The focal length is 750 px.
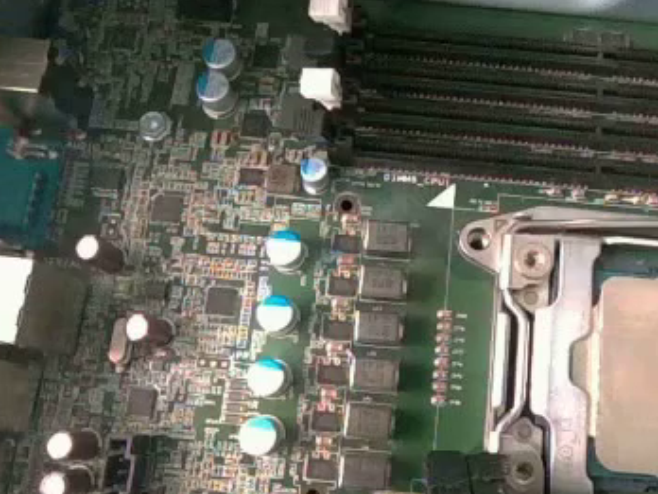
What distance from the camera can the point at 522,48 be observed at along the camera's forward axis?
0.603 feet

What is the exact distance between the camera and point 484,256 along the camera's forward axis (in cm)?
17.4

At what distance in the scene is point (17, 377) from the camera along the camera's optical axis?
0.169 metres

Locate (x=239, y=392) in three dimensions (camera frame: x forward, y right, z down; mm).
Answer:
(174, -20, 32)

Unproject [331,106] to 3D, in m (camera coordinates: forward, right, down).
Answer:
(0.176, 0.001, -0.033)

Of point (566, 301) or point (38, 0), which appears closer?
point (566, 301)

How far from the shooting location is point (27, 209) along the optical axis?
0.596 feet

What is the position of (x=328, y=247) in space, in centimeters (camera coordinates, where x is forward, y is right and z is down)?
(18.0, 0.0, 0.0)

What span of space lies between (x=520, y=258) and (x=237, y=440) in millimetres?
75

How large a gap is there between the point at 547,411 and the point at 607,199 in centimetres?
5.3

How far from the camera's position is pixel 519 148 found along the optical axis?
0.591 feet

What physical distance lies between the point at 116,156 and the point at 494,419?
109mm

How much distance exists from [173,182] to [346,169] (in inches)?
1.66

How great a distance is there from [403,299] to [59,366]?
0.260ft

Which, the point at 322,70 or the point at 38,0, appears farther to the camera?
the point at 38,0

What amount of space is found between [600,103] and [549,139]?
0.016 metres

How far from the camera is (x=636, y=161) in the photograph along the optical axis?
176mm

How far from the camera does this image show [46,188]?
0.186m

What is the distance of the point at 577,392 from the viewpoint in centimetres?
16.1

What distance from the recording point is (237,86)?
191 mm
